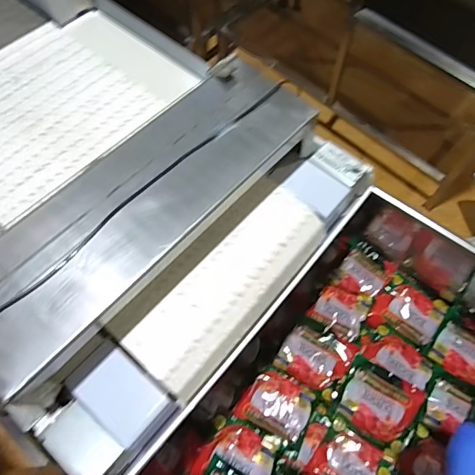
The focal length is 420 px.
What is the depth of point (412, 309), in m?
0.865
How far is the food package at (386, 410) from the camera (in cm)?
80.1
